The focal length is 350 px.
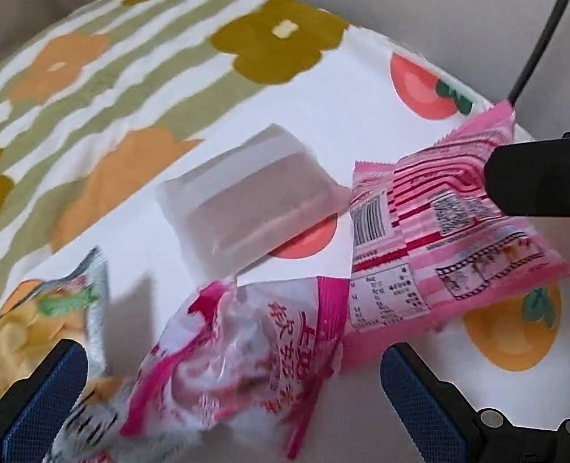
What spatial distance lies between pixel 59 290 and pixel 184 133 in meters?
0.40

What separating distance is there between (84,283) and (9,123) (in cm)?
69.2

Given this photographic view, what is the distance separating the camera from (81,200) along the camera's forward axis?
0.47m

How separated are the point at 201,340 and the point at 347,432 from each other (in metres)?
0.10

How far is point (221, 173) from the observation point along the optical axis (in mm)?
192

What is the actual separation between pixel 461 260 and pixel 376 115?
159 mm

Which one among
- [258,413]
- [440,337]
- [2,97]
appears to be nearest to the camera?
[258,413]

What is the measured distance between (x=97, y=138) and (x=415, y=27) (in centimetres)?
67.2

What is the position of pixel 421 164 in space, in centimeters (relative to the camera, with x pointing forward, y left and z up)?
(14.6, -6.1, 3.0)

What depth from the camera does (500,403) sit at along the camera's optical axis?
6.30 inches

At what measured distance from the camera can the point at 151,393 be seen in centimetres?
12.3

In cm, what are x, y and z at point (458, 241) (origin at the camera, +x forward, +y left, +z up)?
(12.8, -7.0, -0.3)

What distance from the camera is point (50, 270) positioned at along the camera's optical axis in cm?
20.6

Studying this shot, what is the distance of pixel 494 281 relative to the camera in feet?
0.41

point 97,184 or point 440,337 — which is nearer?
point 440,337

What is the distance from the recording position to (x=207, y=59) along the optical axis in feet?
1.86

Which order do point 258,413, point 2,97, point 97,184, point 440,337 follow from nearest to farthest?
point 258,413, point 440,337, point 97,184, point 2,97

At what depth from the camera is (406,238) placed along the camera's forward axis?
0.462 feet

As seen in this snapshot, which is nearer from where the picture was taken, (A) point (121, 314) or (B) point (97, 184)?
(A) point (121, 314)

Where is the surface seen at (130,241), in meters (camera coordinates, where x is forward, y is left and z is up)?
(0.215, 0.102, -0.006)

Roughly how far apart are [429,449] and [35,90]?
2.866 feet

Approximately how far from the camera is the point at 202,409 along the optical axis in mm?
122

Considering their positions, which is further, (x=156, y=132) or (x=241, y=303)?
(x=156, y=132)
